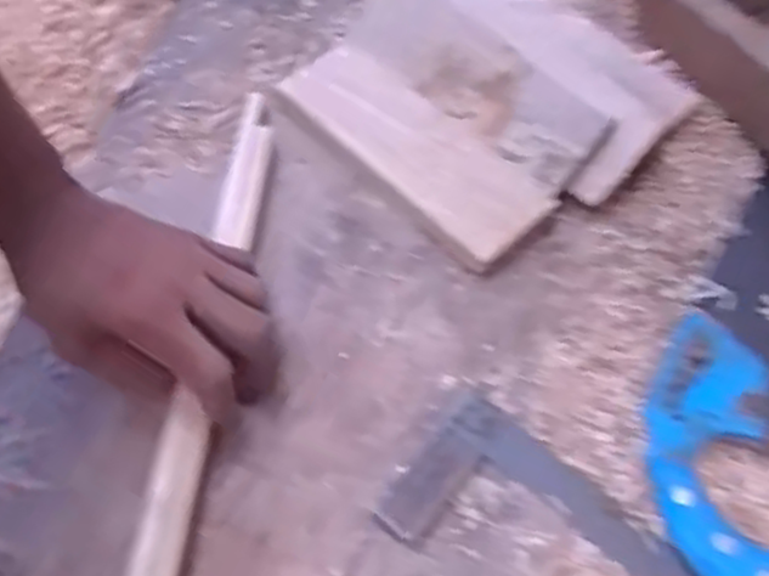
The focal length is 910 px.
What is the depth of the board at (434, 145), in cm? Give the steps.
Edge pixels: (313, 63), (520, 242)
Physical size ≈ 19.0 cm
Size in the image = √((520 - 313)² + (242 - 63)²) = 274 px
Depth = focal length × physical size / size in the image = 910 × 19.0 / 274 = 63.1 cm
